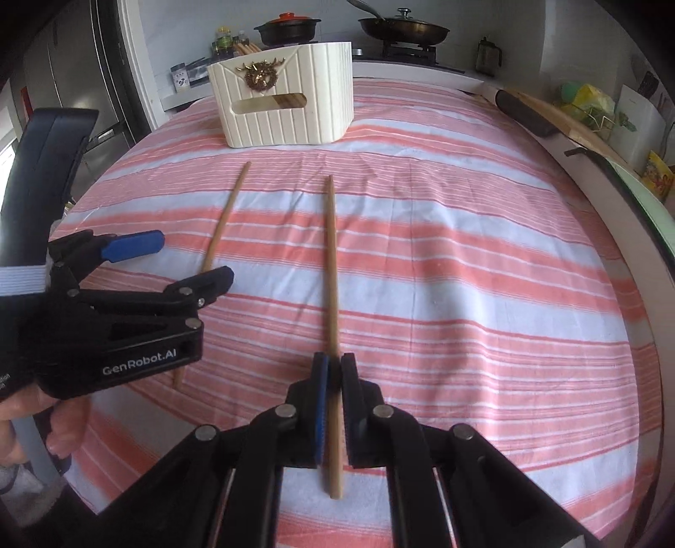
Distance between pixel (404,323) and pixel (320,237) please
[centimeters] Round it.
approx 8 centimeters
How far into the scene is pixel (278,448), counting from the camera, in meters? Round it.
Approximately 0.06 meters.
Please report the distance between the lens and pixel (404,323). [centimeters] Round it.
It's about 14 centimeters away.
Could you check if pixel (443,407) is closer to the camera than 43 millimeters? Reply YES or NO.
NO
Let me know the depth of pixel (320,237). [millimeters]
It's 175 millimeters away.
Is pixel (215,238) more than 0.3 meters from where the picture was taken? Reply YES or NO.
NO
